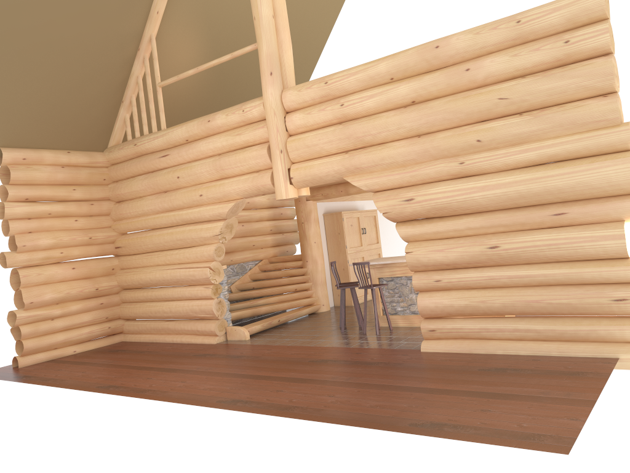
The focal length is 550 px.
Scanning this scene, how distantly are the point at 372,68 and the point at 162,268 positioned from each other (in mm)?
6202

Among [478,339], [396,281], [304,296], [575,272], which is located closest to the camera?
[575,272]

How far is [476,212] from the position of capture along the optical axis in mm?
7709

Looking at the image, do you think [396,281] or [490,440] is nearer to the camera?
[490,440]

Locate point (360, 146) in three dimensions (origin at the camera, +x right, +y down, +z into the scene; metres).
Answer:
(0.72, -1.43, 8.72)

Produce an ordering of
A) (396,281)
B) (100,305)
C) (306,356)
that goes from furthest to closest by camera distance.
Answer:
(100,305) > (396,281) > (306,356)

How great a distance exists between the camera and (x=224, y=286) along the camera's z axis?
1121 cm

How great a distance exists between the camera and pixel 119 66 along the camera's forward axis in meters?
11.7

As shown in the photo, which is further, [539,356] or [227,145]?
[227,145]

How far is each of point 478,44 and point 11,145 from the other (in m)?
9.10

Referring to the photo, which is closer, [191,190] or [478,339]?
[478,339]

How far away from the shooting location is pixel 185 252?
11.3m

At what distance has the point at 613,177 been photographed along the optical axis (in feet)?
21.4

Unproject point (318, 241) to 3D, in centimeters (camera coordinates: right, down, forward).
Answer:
(10, 13, 1358)

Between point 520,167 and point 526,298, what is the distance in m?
1.74

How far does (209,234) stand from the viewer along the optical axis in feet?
35.6

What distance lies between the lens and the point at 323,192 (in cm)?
1310

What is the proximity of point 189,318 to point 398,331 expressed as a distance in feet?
14.4

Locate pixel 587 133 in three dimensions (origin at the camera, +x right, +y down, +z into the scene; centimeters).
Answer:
(336, -127, 674)

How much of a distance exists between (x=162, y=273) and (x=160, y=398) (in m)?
4.67

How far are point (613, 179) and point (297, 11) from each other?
34.0ft

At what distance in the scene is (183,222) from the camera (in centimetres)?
1129

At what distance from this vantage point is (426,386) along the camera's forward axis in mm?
6387
